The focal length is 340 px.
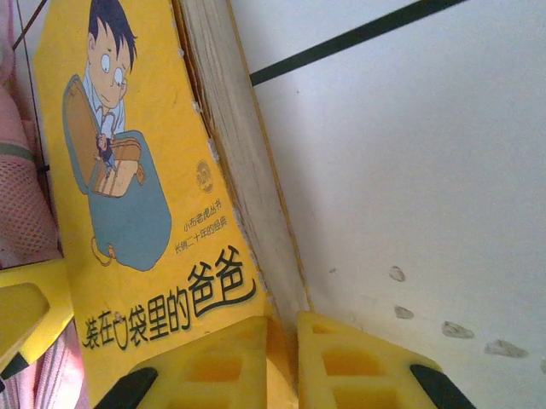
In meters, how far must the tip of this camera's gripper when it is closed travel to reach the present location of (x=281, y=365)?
0.009

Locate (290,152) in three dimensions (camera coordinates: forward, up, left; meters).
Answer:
(0.099, 0.016, -0.005)

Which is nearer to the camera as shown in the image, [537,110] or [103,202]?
[537,110]

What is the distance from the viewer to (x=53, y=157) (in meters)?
0.176

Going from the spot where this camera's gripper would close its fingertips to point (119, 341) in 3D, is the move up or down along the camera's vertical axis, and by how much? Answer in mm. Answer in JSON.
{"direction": "down", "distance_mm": 23}

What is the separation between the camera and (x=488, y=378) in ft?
0.234

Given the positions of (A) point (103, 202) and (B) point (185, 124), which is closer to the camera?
(B) point (185, 124)

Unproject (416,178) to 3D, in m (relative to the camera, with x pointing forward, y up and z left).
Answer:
(0.076, 0.007, -0.033)

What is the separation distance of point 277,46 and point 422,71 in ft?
0.141

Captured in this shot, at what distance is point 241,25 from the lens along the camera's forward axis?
0.344 feet

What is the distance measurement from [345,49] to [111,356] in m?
0.154

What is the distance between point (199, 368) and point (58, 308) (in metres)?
0.152

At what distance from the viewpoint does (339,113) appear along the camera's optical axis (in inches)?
3.42

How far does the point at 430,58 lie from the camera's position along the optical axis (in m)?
0.071

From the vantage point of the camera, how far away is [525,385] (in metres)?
0.067

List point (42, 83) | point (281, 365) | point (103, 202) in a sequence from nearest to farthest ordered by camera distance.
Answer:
1. point (281, 365)
2. point (103, 202)
3. point (42, 83)

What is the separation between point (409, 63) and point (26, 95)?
28.3 cm

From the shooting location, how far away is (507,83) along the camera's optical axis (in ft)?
0.207

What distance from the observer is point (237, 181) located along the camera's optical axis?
0.091 m

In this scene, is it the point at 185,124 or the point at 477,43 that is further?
the point at 185,124

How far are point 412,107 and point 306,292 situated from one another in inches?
2.27

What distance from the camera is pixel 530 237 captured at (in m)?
0.064

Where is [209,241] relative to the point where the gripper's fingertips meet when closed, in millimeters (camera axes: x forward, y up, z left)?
(7, 24, 21)

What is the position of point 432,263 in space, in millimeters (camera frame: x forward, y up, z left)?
(76, -13, -36)

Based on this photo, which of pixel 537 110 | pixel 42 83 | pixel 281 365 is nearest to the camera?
pixel 537 110

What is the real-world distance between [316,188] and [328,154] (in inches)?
0.40

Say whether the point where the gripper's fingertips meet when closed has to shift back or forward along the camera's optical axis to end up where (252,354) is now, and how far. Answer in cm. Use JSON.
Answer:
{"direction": "back", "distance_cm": 2.5}
